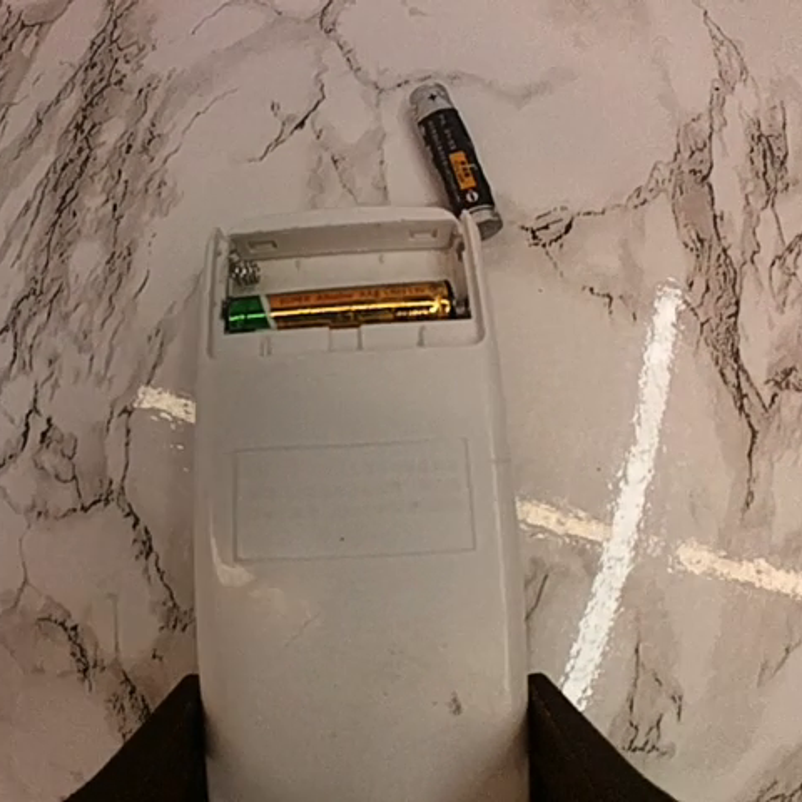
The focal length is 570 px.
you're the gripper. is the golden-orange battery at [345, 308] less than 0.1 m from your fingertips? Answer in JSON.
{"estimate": true}

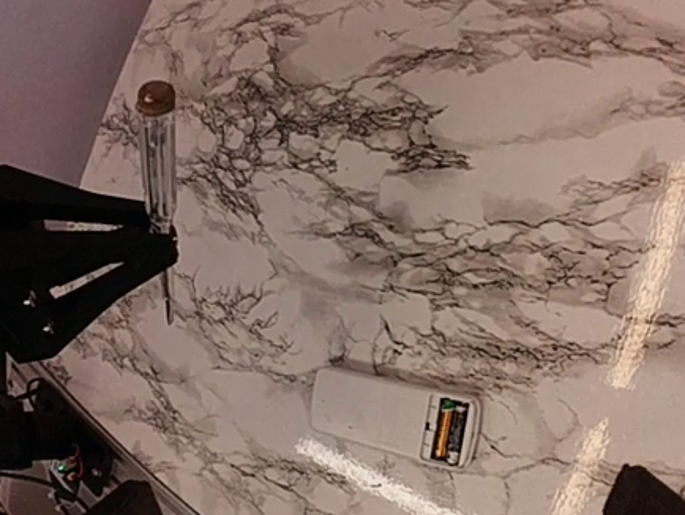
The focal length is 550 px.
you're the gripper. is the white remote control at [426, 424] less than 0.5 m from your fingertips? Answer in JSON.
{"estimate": true}

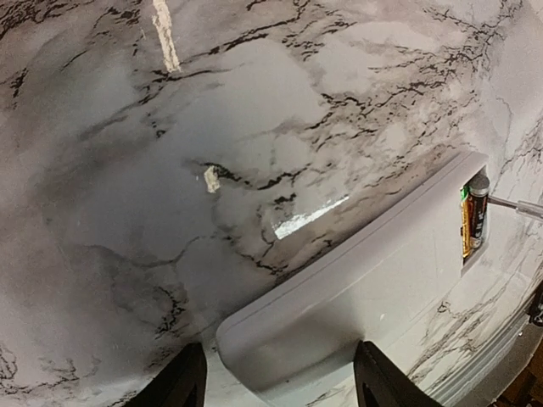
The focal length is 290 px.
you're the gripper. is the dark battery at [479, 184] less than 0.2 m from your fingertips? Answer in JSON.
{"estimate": true}

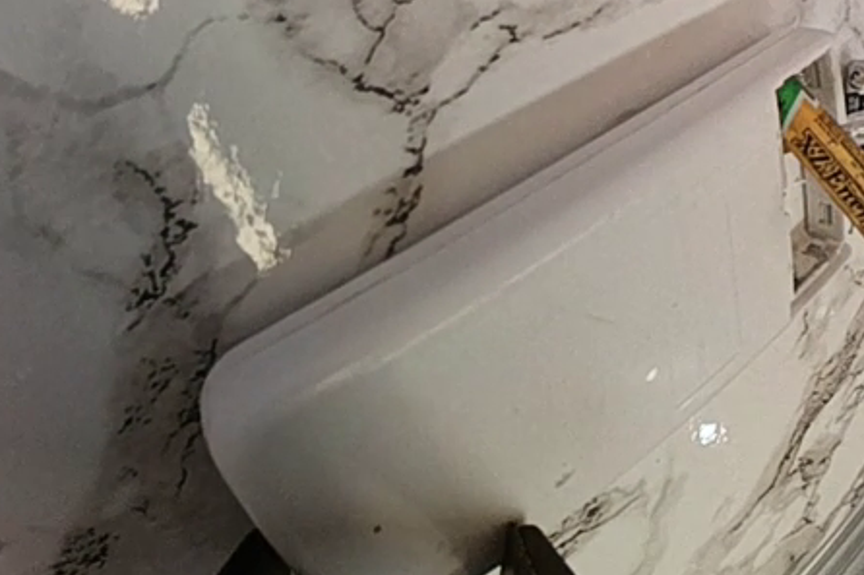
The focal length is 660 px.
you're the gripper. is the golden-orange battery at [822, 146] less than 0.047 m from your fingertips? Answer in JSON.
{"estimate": false}

